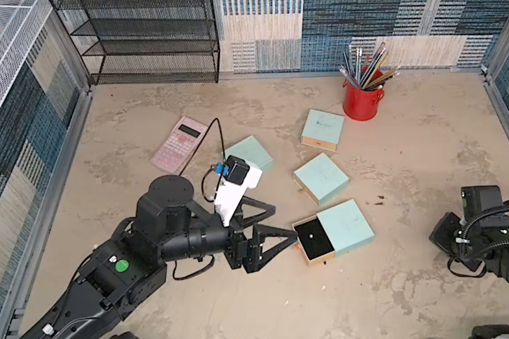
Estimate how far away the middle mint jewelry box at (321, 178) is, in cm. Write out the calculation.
Opposite edges: (310, 160), (332, 196)
Physical span ≈ 9.8 cm
Span in the image = sqrt((332 - 310)^2 + (196 - 160)^2) = 42 px
Focal length ≈ 420 px
Depth = focal length * physical span / span in the image = 420 * 9.8 / 42 = 98.0 cm
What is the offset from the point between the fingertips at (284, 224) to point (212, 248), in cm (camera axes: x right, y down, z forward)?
-10.3, 1.5, -6.8
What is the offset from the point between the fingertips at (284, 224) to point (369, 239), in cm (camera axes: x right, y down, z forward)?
18.6, 9.3, 24.2
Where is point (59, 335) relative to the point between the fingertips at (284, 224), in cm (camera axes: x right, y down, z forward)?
-25.1, 7.0, -19.9
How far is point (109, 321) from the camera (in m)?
0.484
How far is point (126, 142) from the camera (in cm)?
109.1
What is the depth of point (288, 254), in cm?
89.7
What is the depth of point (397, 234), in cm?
94.2
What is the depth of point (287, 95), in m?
1.191
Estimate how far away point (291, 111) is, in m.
1.157
